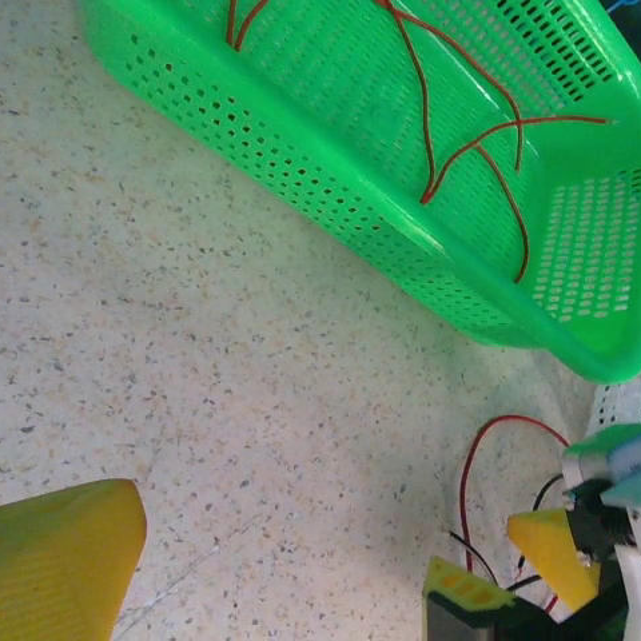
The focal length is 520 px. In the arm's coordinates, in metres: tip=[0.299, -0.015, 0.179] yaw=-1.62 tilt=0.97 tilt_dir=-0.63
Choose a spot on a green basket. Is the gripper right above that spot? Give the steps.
Green basket: at (306, 120)
Going straight down, the gripper lands at: (151, 487)
Offset right in the picture ≈ 0.012 m
Offset up in the picture ≈ 0.129 m
Picture right, in the arm's axes = (cos(yaw), sin(yaw)) = (cos(-1.62), sin(-1.62)) = (-0.049, -0.999)
Picture up, in the arm's axes = (-sin(yaw), cos(yaw)) = (0.999, -0.049)
Move = offset right × picture right + offset up × picture up = 0.012 × (-0.049, -0.999) + 0.129 × (0.999, -0.049) = (0.128, -0.018) m
New position = tip + move = (0.299, -0.015) + (0.128, -0.018) = (0.427, -0.033) m
Length of the move = √(0.128² + (-0.018)²) = 0.129 m
Lined up (within 0.02 m)? 0.129 ≥ 0.02, so no
